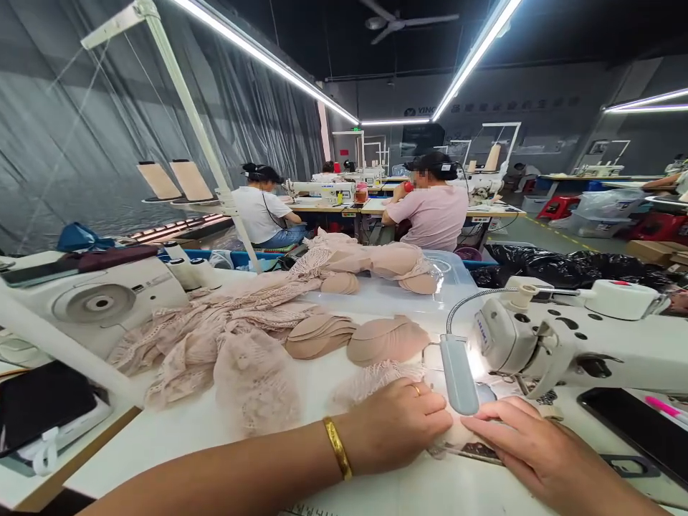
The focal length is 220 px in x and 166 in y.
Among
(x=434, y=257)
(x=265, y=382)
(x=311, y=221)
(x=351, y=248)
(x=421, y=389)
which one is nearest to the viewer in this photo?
(x=421, y=389)

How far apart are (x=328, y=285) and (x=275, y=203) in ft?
3.412

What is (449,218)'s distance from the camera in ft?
3.504

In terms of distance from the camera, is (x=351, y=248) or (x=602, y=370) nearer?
(x=602, y=370)

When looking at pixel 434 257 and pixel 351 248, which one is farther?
pixel 434 257

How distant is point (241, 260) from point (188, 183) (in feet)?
1.578

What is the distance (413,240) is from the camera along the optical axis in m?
1.220

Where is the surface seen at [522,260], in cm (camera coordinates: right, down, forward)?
(44.2, 0.9, 51.4)

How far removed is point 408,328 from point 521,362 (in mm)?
229

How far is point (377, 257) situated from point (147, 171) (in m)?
0.619

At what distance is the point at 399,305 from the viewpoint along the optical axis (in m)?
0.507

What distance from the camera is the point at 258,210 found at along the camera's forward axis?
54.19 inches

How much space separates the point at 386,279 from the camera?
1.961 feet

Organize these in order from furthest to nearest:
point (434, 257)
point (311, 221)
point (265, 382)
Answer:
point (311, 221)
point (434, 257)
point (265, 382)

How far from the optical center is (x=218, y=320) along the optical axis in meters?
0.431

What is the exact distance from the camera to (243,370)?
14.12 inches

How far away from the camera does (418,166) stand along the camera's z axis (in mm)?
1074

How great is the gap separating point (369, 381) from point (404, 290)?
0.959ft

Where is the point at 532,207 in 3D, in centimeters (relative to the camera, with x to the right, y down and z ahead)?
(329.4, -116.7, 361.2)

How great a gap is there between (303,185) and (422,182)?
0.998 m

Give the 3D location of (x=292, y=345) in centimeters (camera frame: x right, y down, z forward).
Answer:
(-9.1, 20.9, 40.9)

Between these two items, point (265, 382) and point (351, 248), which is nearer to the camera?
point (265, 382)

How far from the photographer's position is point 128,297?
411 millimetres
